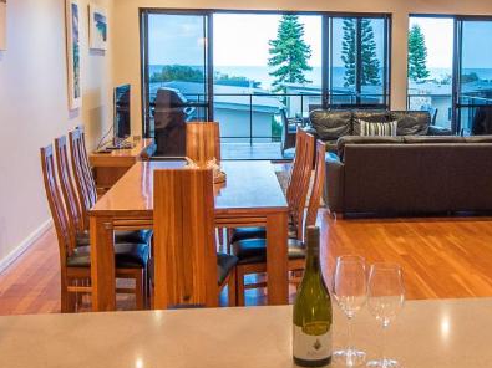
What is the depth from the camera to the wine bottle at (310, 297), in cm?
144.4
